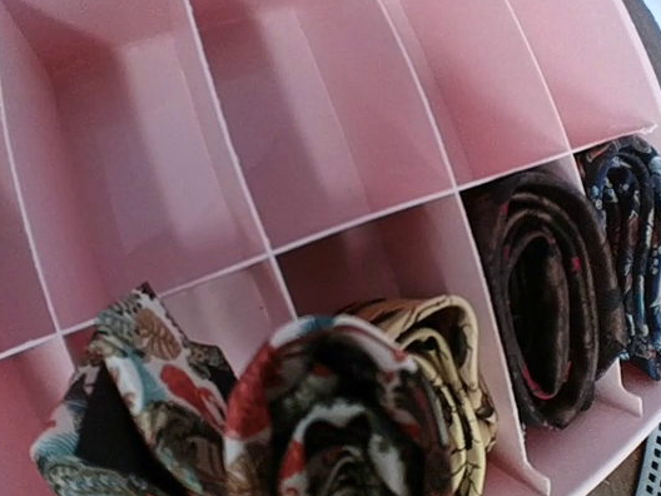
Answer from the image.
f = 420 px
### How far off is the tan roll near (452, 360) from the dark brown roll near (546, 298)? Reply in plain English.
Approximately 1.8 inches.

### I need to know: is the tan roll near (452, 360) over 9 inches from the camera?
no

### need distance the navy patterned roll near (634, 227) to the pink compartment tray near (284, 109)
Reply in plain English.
6.4 inches

